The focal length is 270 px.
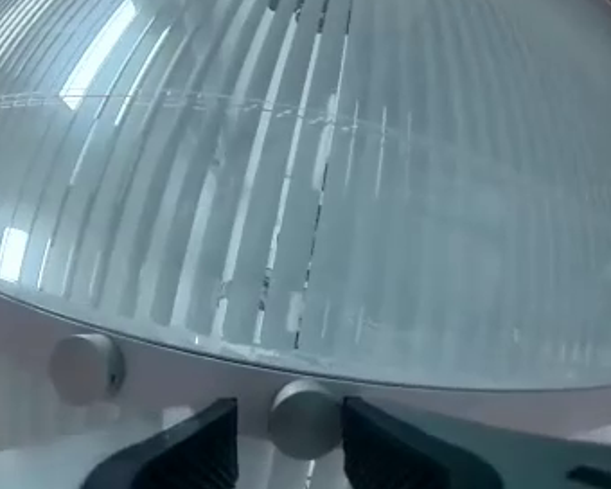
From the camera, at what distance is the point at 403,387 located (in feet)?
0.38

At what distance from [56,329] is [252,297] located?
10.1cm

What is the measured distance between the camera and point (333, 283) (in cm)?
13.2

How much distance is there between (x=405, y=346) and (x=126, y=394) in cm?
13.8

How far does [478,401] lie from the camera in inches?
4.73

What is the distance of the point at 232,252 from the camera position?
0.428 ft

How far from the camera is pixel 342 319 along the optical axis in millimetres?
129

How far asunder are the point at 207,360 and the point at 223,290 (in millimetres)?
35

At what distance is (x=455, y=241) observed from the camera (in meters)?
0.14

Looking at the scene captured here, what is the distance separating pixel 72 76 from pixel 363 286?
248mm

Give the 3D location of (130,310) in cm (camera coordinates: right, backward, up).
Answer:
(-8.9, -11.9, -3.3)

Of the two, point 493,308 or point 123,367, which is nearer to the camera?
point 123,367

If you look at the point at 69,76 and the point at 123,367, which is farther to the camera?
the point at 69,76

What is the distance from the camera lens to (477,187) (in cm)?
15.6

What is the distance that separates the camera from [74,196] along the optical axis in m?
0.12

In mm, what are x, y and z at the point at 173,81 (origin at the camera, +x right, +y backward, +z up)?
(-82, -149, 105)

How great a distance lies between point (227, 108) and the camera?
14.8cm

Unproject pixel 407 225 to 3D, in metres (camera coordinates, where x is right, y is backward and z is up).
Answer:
(0.055, -0.143, 0.010)

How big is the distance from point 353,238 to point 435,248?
48 millimetres

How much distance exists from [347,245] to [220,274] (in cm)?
6.5
